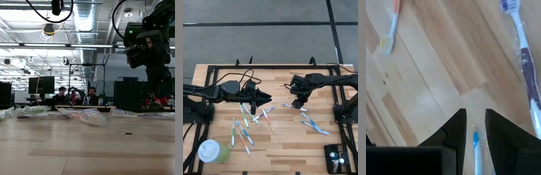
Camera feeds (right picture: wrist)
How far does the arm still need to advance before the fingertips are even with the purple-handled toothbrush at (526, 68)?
Around 5.4 cm forward.
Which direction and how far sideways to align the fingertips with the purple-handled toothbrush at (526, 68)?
5.3 cm right to line up with the purple-handled toothbrush at (526, 68).
